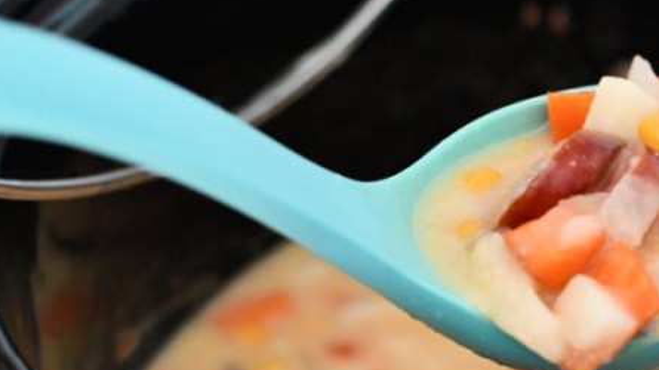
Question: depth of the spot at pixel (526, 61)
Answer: 63.6 centimeters, roughly.

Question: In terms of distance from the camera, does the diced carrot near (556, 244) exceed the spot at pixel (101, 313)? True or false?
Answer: false

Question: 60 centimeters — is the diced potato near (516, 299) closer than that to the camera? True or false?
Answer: true

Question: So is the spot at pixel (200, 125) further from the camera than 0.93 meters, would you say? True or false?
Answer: false

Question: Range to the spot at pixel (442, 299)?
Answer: The depth is 44.1 centimeters.

